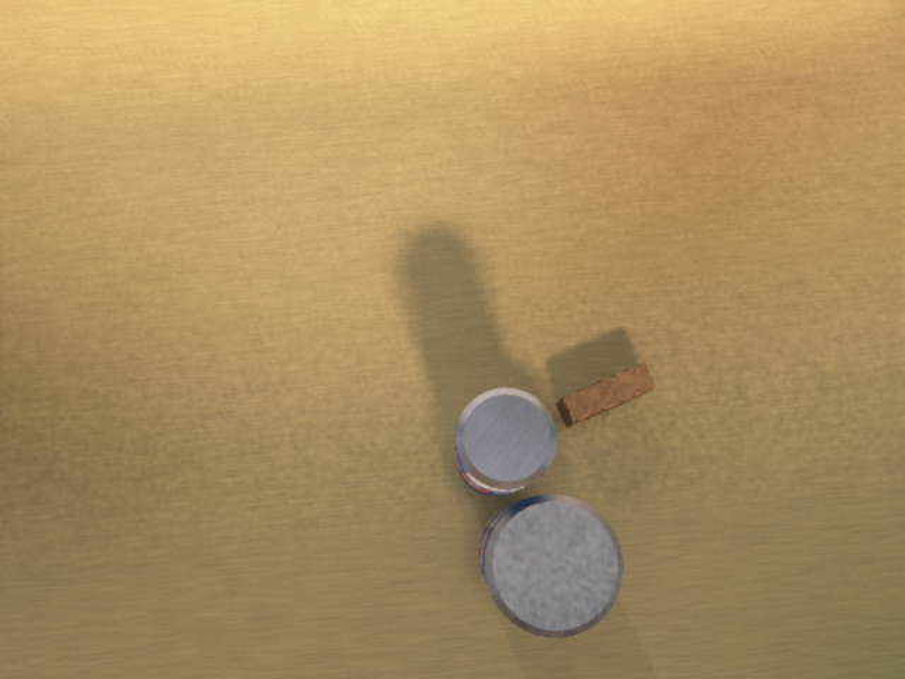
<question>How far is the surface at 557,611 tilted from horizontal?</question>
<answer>0°</answer>
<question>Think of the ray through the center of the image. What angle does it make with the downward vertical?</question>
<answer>12°</answer>
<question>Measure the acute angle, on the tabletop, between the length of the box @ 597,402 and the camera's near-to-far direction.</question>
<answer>67°</answer>
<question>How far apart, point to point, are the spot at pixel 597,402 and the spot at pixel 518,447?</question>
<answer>122 millimetres</answer>
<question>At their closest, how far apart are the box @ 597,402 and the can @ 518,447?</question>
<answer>26 millimetres</answer>
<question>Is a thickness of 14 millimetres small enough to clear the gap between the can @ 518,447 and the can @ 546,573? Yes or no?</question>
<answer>no</answer>
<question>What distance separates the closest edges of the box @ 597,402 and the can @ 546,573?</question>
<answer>50 millimetres</answer>
